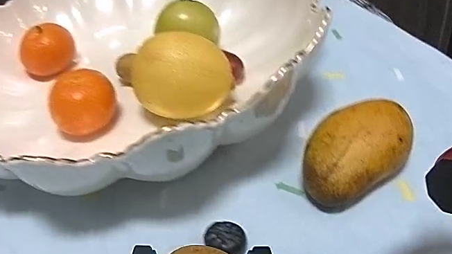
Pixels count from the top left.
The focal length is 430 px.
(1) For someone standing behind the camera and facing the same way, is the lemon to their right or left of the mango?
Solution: left
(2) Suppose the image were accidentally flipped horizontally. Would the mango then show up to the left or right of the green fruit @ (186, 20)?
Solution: left
